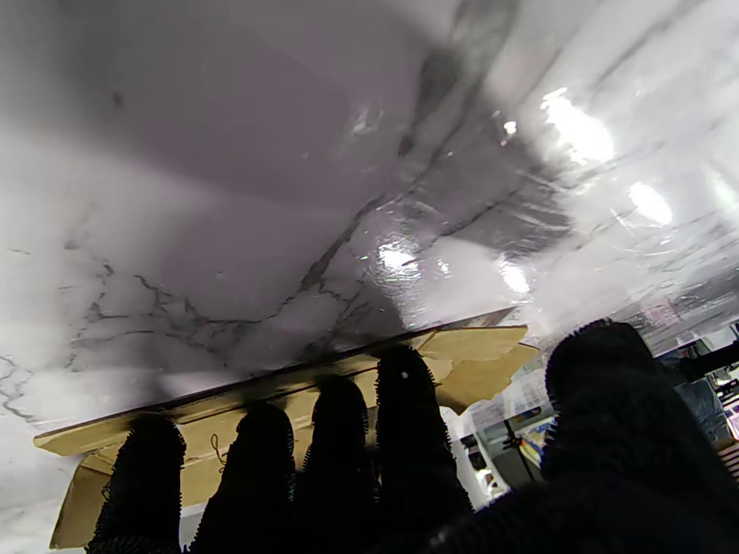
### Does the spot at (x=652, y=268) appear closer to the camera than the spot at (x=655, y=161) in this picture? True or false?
False

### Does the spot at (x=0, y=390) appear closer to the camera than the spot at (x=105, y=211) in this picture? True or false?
False

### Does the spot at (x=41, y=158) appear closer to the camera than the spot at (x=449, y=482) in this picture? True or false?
True

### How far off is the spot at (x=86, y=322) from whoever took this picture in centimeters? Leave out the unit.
8.1

